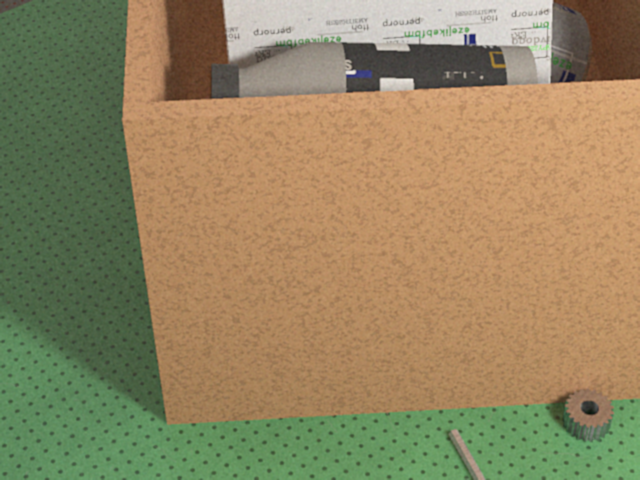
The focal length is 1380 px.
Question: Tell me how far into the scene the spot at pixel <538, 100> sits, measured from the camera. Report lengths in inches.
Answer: 23.3 inches

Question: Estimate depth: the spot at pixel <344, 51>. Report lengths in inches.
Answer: 26.1 inches

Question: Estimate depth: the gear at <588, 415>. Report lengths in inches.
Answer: 28.8 inches

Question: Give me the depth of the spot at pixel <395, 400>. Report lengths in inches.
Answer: 29.2 inches

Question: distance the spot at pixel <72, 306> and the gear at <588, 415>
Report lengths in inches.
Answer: 11.8 inches

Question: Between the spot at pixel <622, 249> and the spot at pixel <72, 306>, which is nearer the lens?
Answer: the spot at pixel <622, 249>

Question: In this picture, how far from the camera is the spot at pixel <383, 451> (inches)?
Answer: 28.8 inches

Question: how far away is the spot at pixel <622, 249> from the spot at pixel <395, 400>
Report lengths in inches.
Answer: 6.1 inches

